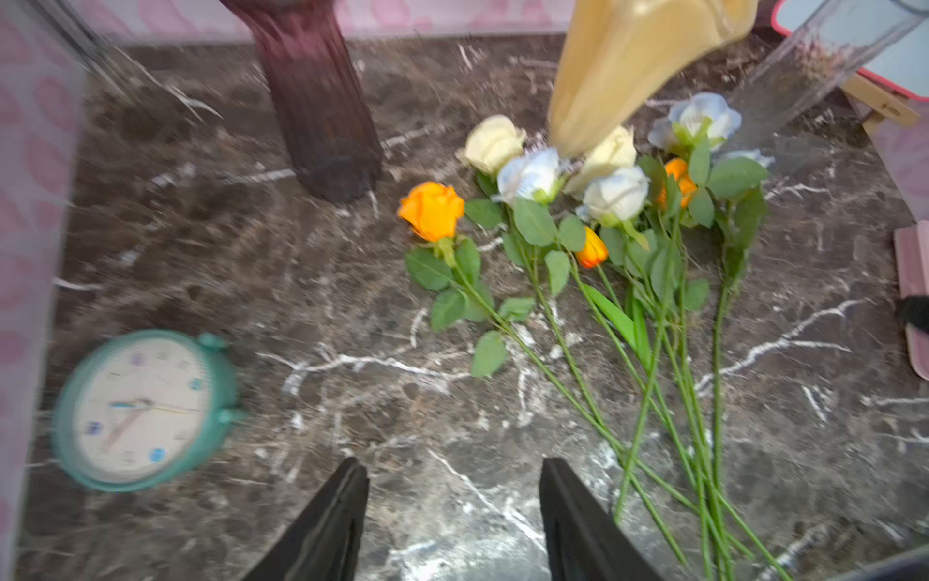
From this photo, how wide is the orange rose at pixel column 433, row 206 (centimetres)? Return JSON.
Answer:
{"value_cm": 6.1}
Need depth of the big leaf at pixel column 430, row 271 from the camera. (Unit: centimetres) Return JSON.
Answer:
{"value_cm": 36.8}
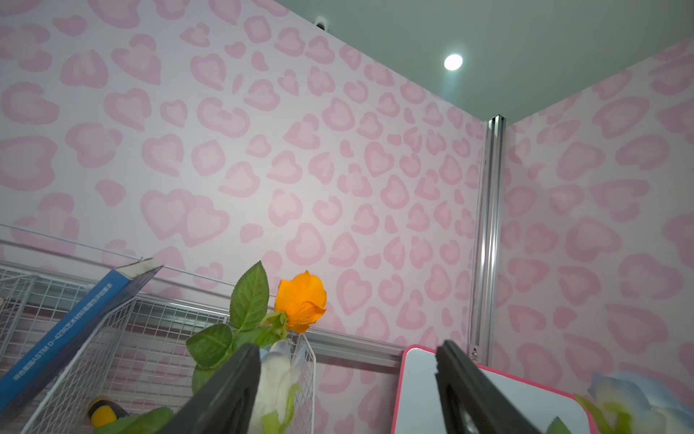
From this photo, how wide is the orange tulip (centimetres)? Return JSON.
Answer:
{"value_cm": 5.1}
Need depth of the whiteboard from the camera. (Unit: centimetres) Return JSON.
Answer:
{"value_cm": 37.4}
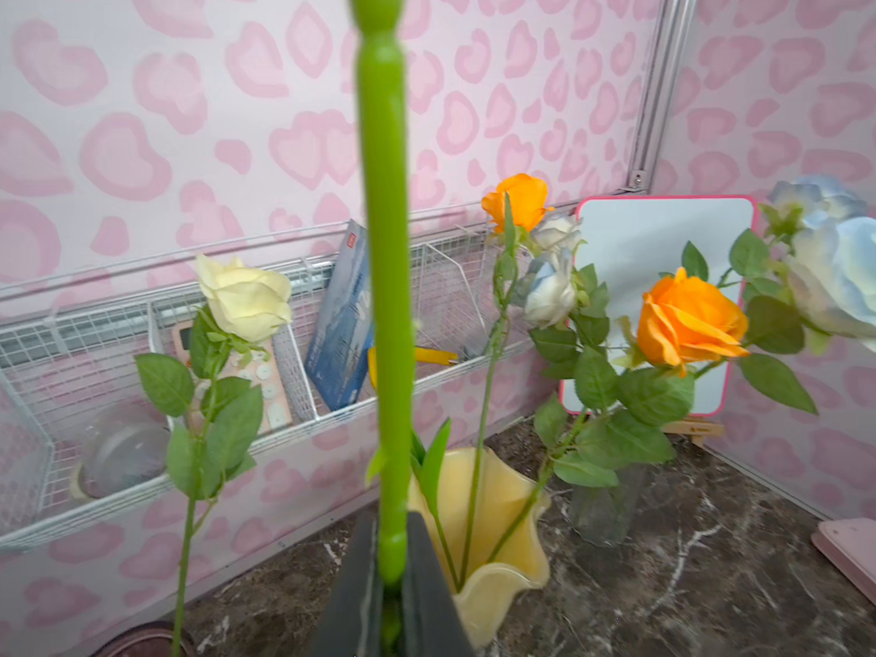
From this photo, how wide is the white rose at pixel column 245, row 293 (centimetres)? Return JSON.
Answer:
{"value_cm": 4.6}
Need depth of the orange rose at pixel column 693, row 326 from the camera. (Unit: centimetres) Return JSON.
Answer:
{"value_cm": 23.7}
